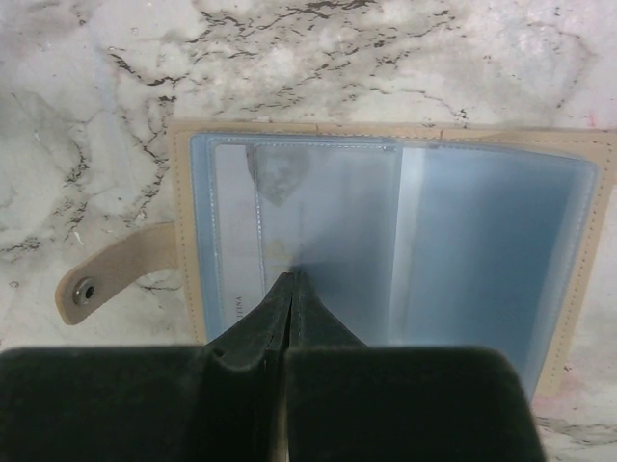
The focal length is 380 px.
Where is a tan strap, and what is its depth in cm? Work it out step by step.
Position in the image: (147, 250)
Edge pixels: (56, 305), (175, 238)
Apparent size = √((175 − 56)² + (305 − 238)²) = 137 px
Physical size ≈ 5.2 cm
Depth = focal length × physical size ÷ apparent size = 380 × 5.2 ÷ 137 = 14.4 cm
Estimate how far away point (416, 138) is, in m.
0.133
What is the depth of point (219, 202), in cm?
15.0
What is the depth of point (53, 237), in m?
0.175
